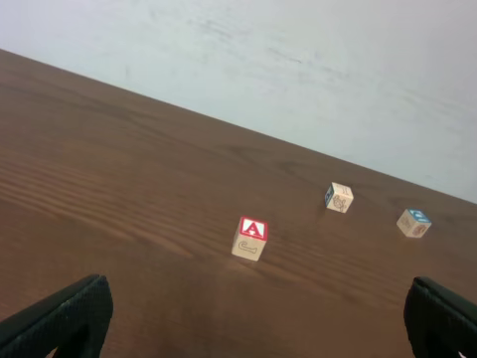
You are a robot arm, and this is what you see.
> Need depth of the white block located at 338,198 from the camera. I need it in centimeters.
Roughly 45.8 cm.
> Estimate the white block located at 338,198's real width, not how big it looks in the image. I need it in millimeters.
Roughly 38 mm.
